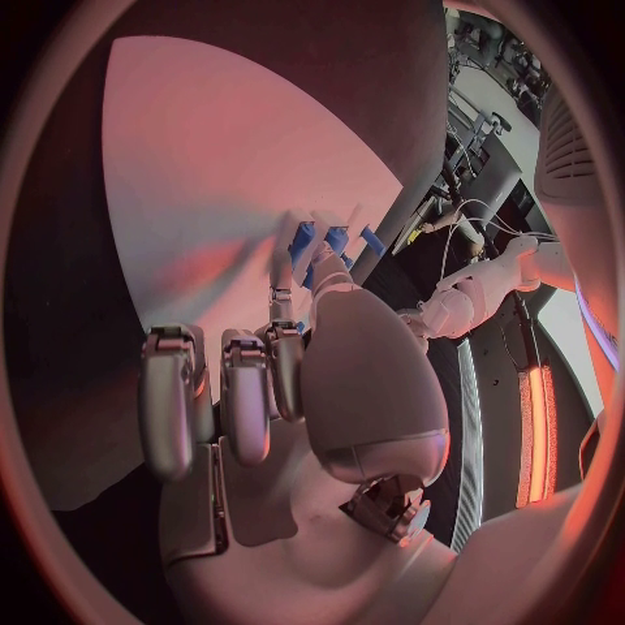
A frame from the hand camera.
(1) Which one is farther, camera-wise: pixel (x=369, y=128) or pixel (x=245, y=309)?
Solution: Pixel (x=245, y=309).
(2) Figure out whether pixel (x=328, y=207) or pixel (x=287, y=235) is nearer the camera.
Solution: Pixel (x=287, y=235).
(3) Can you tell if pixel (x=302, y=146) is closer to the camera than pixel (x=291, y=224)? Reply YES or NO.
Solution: YES.
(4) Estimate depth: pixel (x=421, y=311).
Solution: 345 millimeters.
